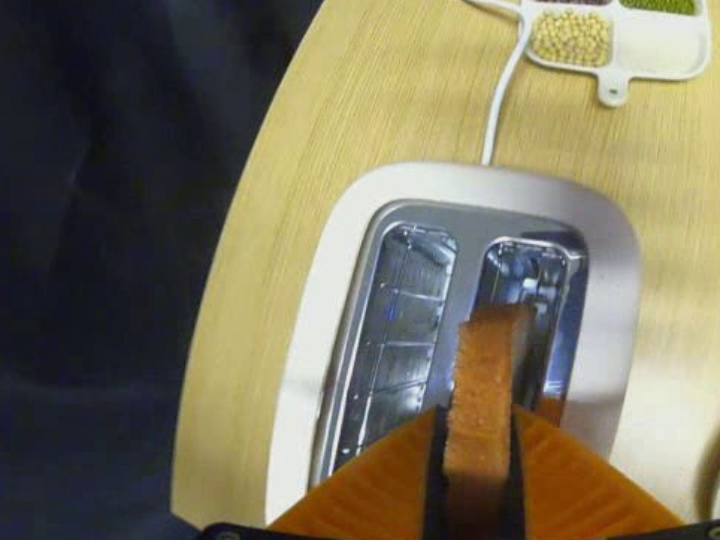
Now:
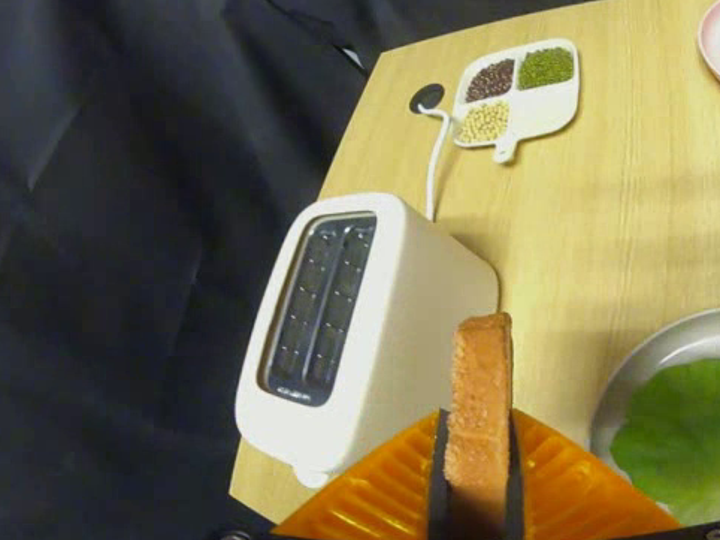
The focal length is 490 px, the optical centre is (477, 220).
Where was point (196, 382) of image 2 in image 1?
[83, 322]
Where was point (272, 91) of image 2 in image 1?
out of view
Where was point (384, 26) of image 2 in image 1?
out of view
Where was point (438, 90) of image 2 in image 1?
out of view
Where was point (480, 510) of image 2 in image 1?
on the gripper
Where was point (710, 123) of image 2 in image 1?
out of view
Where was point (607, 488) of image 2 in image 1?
on the gripper
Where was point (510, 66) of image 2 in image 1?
out of view
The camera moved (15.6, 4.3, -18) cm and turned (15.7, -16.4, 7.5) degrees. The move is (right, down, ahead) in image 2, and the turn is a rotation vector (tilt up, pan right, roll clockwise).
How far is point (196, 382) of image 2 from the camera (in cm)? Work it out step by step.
Same point in image 1: (83, 322)
Lens distortion: too large to triangulate
Depth: about 78.9 cm
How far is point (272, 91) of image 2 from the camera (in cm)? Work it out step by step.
Same point in image 1: out of view, so can't triangulate
Depth: about 89.6 cm
